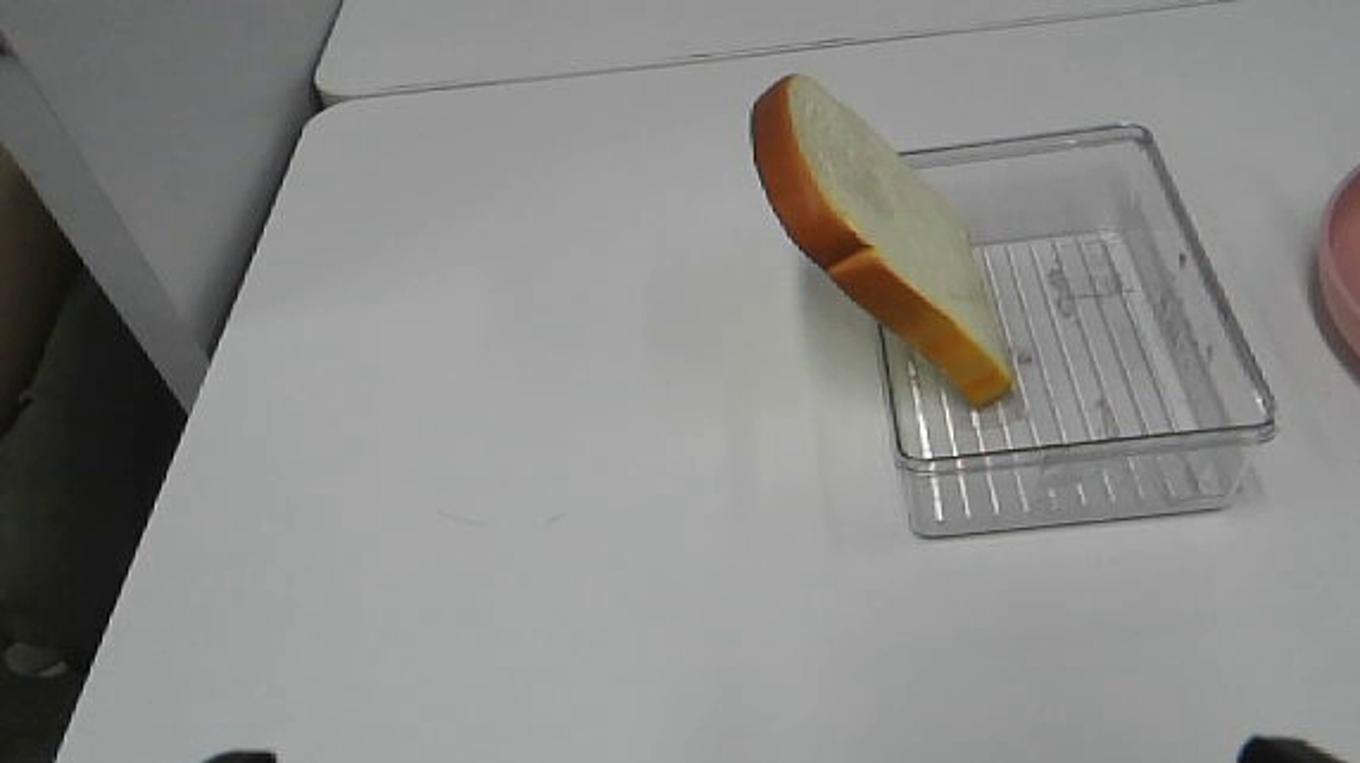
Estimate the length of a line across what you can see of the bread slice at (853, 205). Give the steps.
Physical size ≈ 14.5 cm
Edge pixels: (754, 106), (1012, 364)
Size in the image = sqrt((1012 - 754)^2 + (364 - 106)^2) = 365 px
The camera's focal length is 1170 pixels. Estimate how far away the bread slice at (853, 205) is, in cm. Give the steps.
Distance from the camera = focal length * physical size / size in the image = 1170 * 14.5 / 365 = 46.5 cm
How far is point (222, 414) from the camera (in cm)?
53.1
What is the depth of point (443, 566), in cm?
46.2
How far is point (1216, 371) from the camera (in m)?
0.450
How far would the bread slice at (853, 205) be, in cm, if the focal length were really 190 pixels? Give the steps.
Distance from the camera = focal length * physical size / size in the image = 190 * 14.5 / 365 = 7.5 cm
